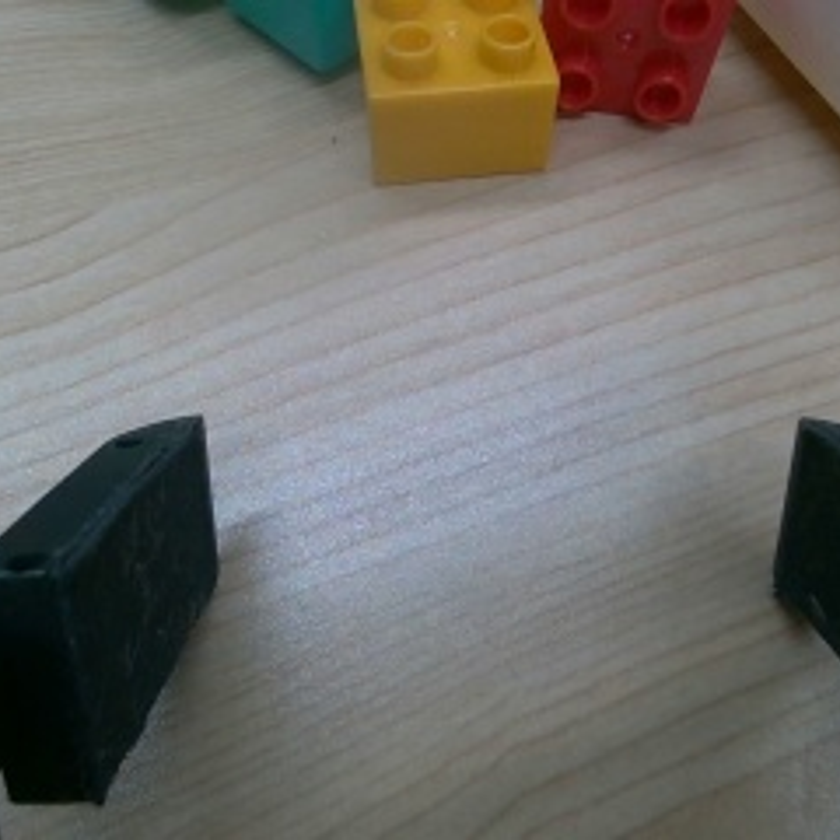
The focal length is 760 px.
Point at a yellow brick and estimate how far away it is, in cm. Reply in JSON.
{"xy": [456, 57], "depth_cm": 12.5}
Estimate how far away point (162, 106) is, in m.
0.15
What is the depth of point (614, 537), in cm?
10.5
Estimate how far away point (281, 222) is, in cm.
13.3
